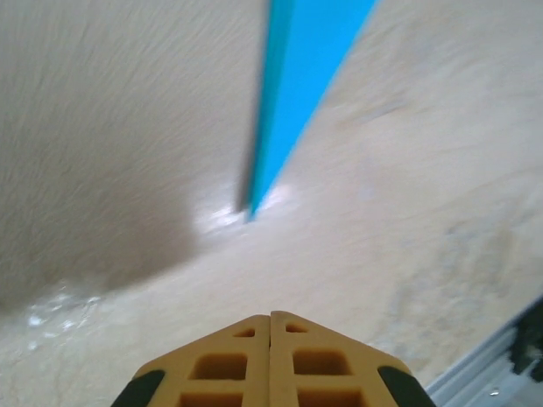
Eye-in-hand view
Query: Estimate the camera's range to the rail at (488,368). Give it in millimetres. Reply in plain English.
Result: The rail at (488,368) lies at roughly 307 millimetres from the camera.
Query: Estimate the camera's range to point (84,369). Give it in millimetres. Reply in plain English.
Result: Point (84,369) lies at roughly 105 millimetres from the camera.
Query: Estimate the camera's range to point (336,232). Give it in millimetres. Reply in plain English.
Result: Point (336,232) lies at roughly 143 millimetres from the camera.
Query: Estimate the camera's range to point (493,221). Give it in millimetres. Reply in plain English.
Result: Point (493,221) lies at roughly 215 millimetres from the camera.
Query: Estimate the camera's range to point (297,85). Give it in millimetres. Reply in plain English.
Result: Point (297,85) lies at roughly 109 millimetres from the camera.
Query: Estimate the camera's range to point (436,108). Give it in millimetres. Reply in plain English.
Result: Point (436,108) lies at roughly 149 millimetres from the camera.
